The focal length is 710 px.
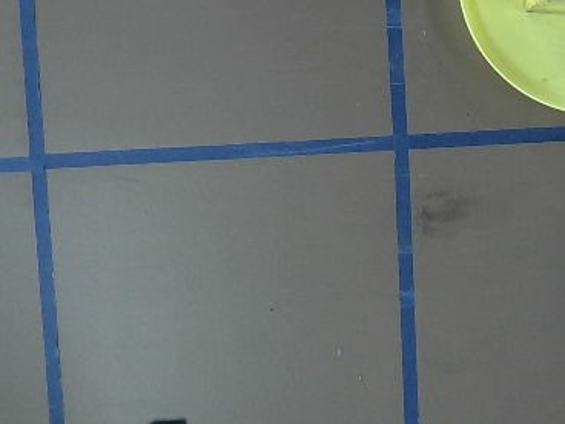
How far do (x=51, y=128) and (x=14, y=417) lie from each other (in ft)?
0.662

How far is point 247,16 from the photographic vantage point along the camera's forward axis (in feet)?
1.534

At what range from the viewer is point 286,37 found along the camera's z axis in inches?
18.40

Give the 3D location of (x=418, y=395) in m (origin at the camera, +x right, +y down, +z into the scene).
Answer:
(0.094, 0.127, 0.493)

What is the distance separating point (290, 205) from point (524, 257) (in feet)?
0.535

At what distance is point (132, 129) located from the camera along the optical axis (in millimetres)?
485

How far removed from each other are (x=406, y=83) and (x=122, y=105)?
190 millimetres

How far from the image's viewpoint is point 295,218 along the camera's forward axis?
484mm

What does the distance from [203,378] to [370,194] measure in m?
0.172

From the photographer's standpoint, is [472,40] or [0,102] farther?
[0,102]

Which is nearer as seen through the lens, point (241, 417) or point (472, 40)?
point (472, 40)

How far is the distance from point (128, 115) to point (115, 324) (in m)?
0.143

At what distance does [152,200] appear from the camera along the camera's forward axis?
49.0cm

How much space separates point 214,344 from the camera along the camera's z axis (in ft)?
1.643

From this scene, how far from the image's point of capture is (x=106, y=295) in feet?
1.647

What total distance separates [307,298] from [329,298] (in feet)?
0.048

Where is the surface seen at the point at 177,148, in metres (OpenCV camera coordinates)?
(-0.070, -0.043, 0.484)

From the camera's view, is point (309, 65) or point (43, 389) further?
point (43, 389)

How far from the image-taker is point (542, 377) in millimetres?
484

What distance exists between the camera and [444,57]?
46.0cm

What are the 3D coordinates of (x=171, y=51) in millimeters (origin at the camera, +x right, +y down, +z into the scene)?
(-74, -107, 475)
